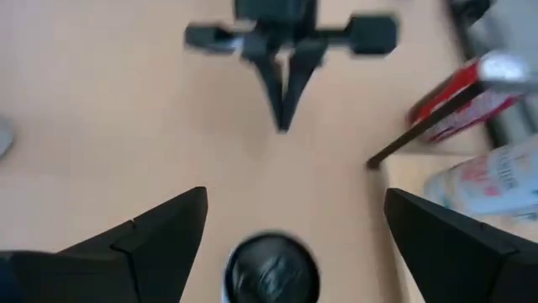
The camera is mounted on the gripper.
fingertip distance (the white can seen at (x=488, y=186)) (cm): 20.7
